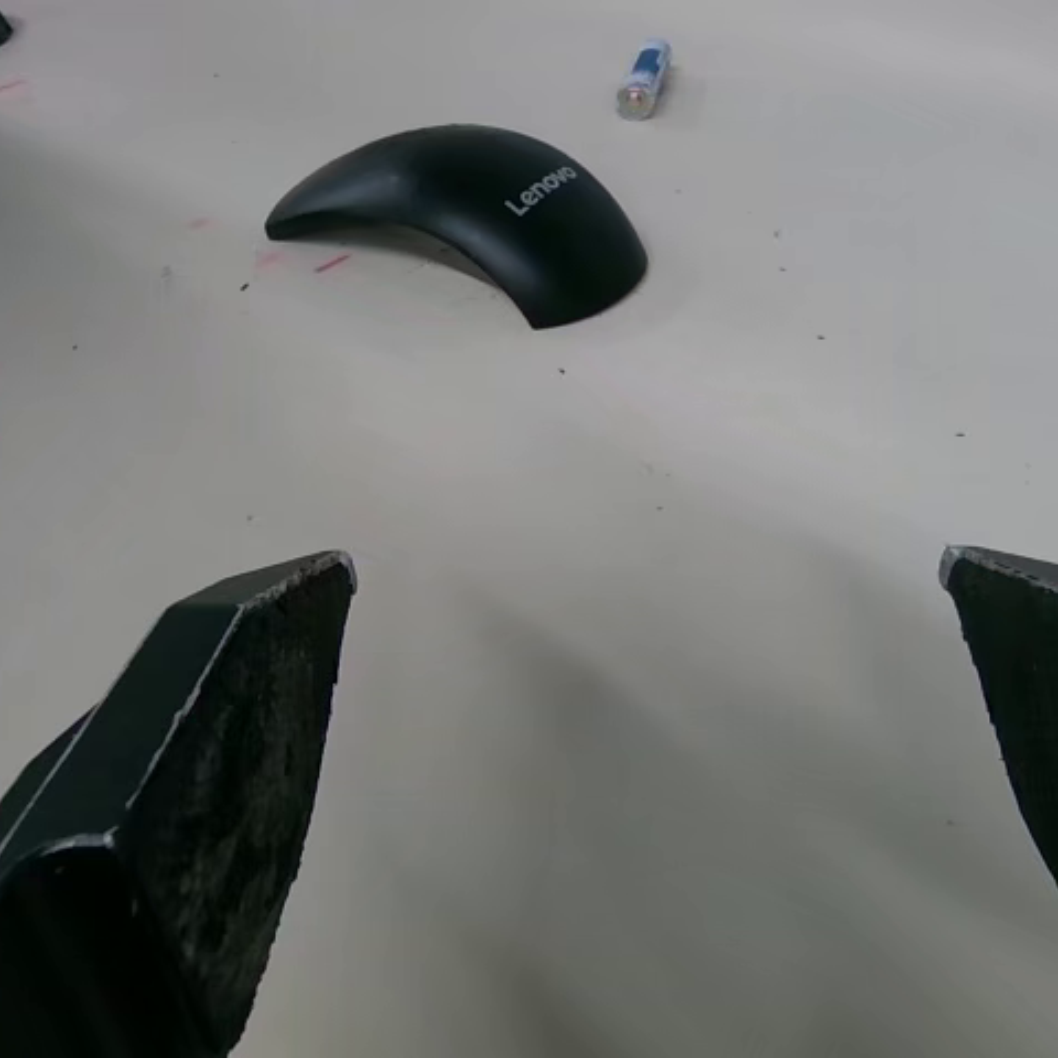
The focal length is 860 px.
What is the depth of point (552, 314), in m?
0.209
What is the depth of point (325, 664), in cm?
9.2
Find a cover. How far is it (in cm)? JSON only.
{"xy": [468, 212], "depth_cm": 21.3}
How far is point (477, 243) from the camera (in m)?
0.211
